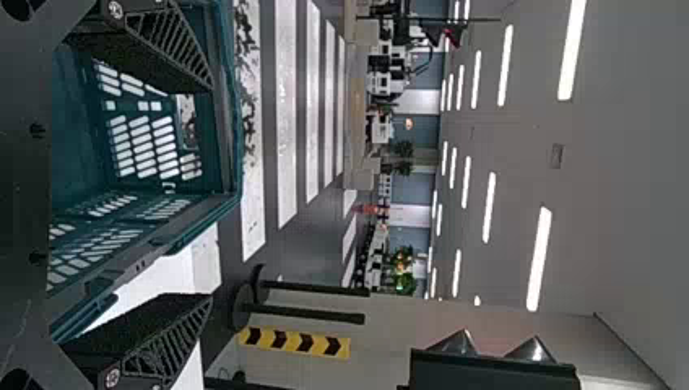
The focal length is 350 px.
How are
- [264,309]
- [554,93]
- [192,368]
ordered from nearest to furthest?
[192,368] < [264,309] < [554,93]

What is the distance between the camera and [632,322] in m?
2.377

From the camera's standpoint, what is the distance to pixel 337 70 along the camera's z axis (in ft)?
17.428

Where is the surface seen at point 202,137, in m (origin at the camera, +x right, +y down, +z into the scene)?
(-0.143, -0.056, 0.353)

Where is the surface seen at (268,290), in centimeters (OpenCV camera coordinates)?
(-64.3, 82.2, 299.0)

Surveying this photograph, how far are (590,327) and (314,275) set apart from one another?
10.110 feet

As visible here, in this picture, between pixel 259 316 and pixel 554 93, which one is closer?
pixel 259 316

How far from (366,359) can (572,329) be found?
1598 mm

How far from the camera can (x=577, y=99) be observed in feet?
10.921

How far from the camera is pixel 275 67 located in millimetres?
2859

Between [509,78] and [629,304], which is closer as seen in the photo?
[629,304]

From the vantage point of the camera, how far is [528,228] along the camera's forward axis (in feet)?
14.233

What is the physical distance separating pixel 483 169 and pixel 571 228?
3648 millimetres

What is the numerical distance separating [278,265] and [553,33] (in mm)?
3945

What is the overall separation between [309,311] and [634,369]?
81.87 inches

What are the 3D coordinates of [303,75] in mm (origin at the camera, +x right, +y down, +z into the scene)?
(-431, -1222, 3644)

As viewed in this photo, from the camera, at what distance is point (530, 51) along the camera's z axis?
4654 millimetres

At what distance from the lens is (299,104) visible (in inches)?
141.07

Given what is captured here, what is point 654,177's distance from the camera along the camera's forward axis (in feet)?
7.445

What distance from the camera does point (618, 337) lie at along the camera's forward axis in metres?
2.516

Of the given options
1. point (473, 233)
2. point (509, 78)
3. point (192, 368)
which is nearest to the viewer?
point (192, 368)

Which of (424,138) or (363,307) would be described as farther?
(424,138)

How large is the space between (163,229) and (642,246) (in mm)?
2974
